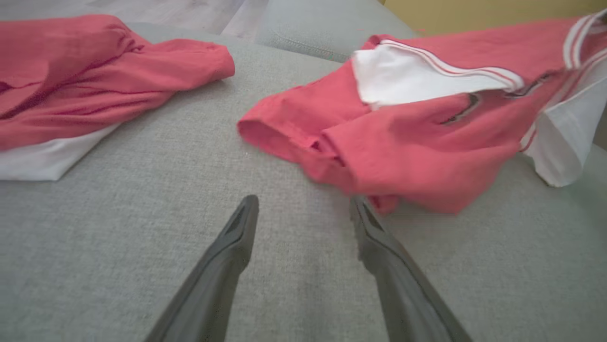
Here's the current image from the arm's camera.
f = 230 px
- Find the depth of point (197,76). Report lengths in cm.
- 19.4 cm or so.
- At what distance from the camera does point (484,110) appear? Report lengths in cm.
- That's 19.3 cm.
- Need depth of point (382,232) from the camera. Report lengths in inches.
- 3.2 in.
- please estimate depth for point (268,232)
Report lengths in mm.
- The camera is 139 mm from point (268,232).
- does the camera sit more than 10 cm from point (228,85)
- yes
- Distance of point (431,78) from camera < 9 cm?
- no
